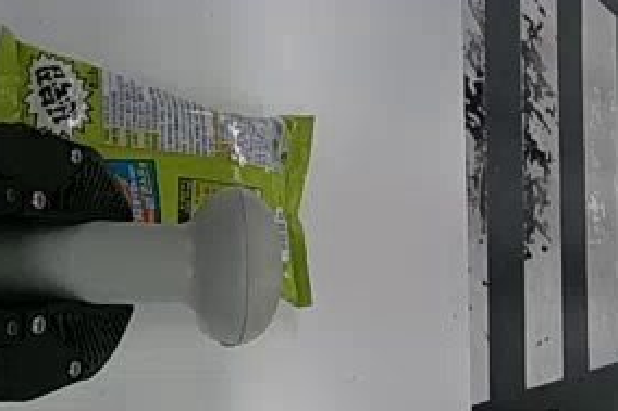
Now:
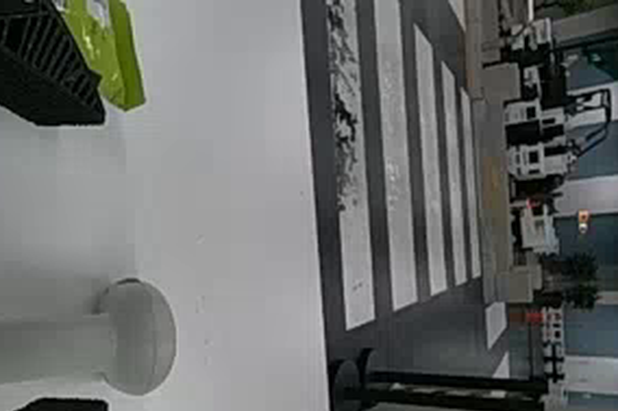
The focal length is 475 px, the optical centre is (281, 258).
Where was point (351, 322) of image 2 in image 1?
[532, 381]
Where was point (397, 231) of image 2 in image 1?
[599, 279]
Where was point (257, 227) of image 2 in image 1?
[405, 360]
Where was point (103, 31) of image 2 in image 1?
[280, 267]
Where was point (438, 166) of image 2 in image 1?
out of view
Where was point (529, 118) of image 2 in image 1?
out of view
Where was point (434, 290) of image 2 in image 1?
out of view
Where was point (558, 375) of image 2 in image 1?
out of view
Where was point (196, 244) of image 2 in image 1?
[347, 385]
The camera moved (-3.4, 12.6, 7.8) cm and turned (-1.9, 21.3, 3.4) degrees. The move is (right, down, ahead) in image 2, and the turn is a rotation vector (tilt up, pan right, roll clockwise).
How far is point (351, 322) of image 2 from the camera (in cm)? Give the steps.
In image 1: (532, 381)
Lens distortion: small
With the camera's turn undone = (532, 381) rotated by (1.9, -21.3, -3.4) degrees = (340, 343)
Disparity in y = 343 - 322 = 21 px
Pixels from centre = 343 - 258 = 85 px
Depth = (focal length * move down - pixels from centre * move ahead) / disparity = (475 * 12.6 - 85 * 7.8) / 21 = (5985 - 663) / 21 = 5322 / 21 = 253.4 cm
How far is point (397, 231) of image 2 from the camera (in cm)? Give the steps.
In image 1: (599, 279)
Lens distortion: small
With the camera's turn undone = (599, 279) rotated by (1.9, -21.3, -3.4) degrees = (386, 250)
Disparity in y = 250 - 231 = 19 px
Pixels from centre = 250 - 258 = -8 px
Depth = (focal length * move down - pixels from centre * move ahead) / disparity = (475 * 12.6 - (-8) * 7.8) / 19 = (5985 - (-62.4)) / 19 = 6047.4 / 19 = 318.3 cm
